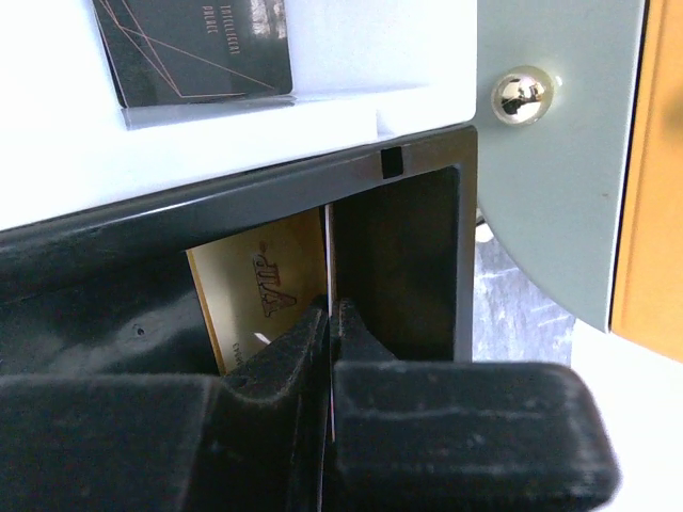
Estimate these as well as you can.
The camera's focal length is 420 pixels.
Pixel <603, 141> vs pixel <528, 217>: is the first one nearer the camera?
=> yes
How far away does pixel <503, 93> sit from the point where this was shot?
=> about 16.4 cm
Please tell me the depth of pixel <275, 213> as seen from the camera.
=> about 8.4 cm
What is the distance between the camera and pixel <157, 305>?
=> about 15.1 cm
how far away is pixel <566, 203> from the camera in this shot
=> about 17.7 cm
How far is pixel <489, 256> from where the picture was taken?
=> about 28.7 cm
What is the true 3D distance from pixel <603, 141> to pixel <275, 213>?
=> about 13.5 cm
